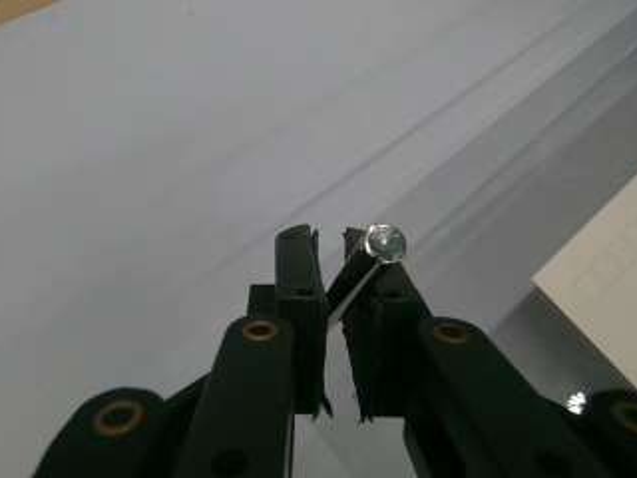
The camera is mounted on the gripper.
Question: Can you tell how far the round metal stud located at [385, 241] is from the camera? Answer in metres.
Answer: 0.087 m.

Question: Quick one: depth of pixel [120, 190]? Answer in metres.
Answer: 0.196 m.

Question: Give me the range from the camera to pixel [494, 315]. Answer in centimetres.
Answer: 18.6 cm.

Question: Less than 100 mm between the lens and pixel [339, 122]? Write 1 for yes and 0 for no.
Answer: 0

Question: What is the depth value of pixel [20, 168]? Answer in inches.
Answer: 7.7 in.

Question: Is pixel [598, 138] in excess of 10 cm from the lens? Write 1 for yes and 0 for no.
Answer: 1

